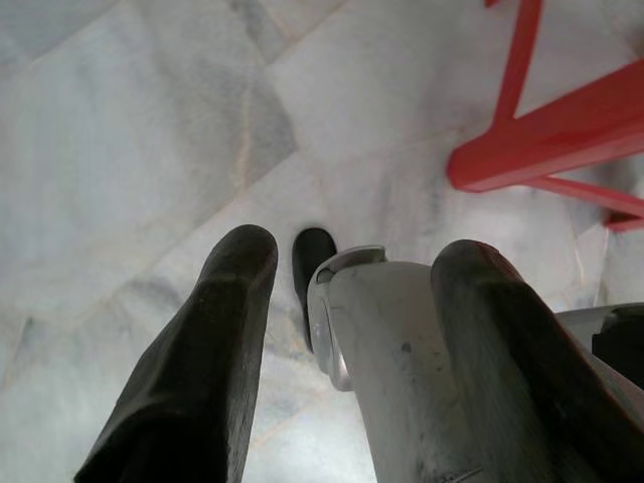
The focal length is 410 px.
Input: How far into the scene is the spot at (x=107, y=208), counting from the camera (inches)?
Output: Approximately 24.2 inches
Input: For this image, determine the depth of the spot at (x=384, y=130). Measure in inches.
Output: Approximately 25.3 inches
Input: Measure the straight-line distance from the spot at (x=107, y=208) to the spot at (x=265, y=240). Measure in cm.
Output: Approximately 60.3 centimetres
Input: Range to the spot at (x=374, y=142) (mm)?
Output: Approximately 641 millimetres
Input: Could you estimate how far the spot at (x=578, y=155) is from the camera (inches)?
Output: Approximately 16.9 inches
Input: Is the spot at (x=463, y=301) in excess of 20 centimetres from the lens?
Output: No
